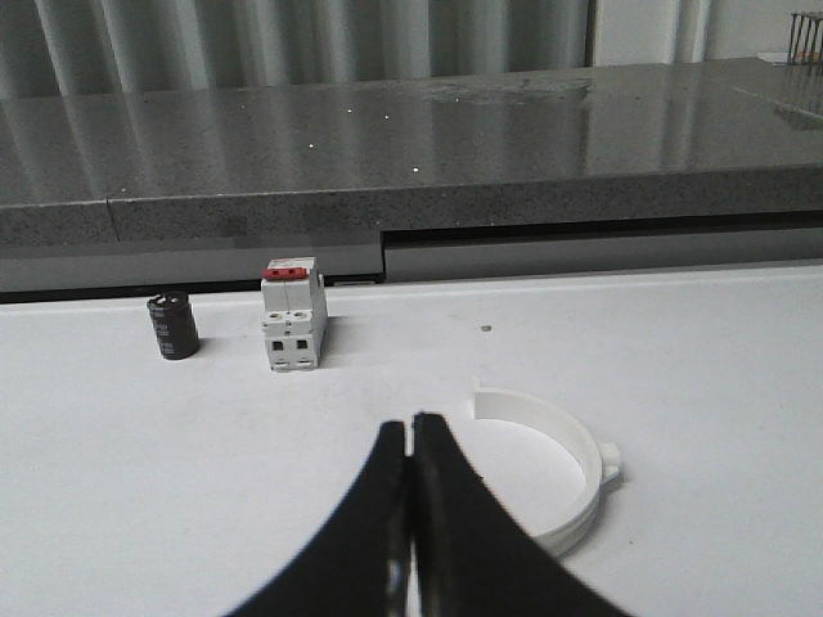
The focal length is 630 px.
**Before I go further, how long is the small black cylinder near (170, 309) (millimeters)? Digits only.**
52

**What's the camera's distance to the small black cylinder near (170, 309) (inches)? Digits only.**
18.7

